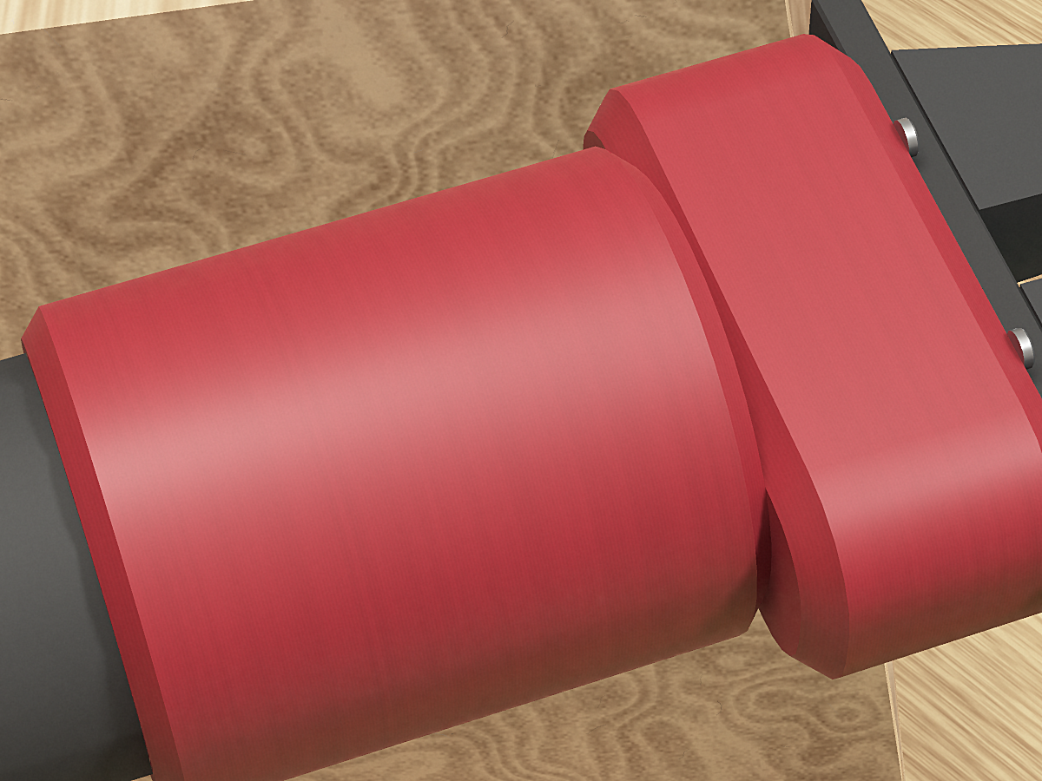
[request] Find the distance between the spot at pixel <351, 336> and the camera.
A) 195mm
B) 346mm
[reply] B) 346mm
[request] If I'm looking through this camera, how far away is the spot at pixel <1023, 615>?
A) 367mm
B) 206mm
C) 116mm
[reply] A) 367mm
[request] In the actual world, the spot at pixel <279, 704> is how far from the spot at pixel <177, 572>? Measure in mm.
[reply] 20mm
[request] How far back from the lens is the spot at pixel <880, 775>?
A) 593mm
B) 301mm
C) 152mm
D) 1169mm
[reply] A) 593mm
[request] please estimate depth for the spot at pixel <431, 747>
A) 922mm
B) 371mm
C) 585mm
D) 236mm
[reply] C) 585mm
